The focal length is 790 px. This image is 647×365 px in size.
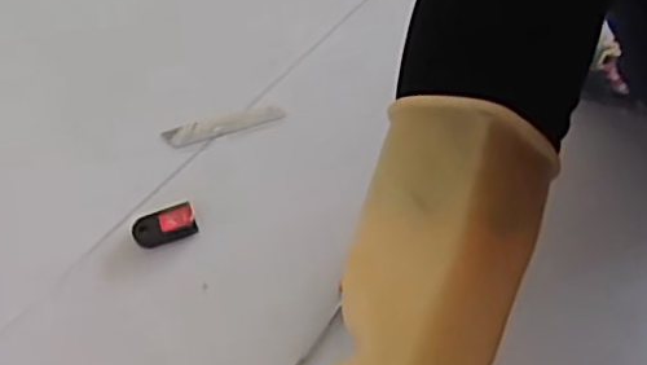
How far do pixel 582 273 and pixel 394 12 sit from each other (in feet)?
0.959

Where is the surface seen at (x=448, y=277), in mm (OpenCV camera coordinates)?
(51, 39, 322)

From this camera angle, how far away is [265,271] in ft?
2.109

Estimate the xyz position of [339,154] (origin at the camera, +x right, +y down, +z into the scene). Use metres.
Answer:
(0.014, -0.024, 0.674)

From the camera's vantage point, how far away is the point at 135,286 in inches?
24.93

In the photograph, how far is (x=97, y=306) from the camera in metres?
0.627

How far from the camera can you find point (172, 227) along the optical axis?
2.115ft

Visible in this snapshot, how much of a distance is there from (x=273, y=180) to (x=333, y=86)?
11.2cm

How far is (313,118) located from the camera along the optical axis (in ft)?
2.291

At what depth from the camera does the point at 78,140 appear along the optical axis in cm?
87.1

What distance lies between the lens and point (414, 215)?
1.094 feet

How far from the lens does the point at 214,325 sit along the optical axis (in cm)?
63.0

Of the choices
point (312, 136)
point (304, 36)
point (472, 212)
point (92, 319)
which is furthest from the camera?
point (304, 36)

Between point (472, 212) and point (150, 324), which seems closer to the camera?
point (472, 212)

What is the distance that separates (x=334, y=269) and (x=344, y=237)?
0.093 ft

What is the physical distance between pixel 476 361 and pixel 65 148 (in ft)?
2.142

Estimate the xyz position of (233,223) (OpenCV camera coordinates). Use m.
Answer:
(-0.074, 0.034, 0.651)

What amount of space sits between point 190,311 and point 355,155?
18.8 centimetres

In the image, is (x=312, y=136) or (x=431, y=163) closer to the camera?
(x=431, y=163)

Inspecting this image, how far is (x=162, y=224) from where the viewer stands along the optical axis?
25.41 inches

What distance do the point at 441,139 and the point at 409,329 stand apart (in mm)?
81

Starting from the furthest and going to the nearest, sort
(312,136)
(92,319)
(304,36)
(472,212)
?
(304,36)
(312,136)
(92,319)
(472,212)

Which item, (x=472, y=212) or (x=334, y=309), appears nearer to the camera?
(x=472, y=212)
